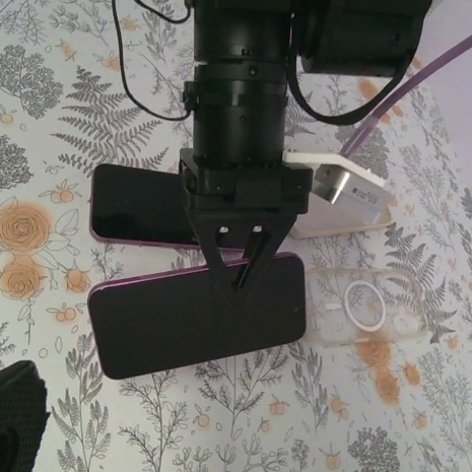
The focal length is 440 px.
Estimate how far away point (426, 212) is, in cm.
57.4
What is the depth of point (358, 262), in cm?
48.2
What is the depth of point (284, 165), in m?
0.25
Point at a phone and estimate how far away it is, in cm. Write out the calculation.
Location: (165, 324)
Edge pixels: (94, 334), (304, 292)
Size in pixels = sqrt((304 - 94)^2 + (334 - 292)^2) = 214 px
True size: about 14.9 cm
Distance from the camera = focal length * true size / size in pixels = 440 * 14.9 / 214 = 30.6 cm
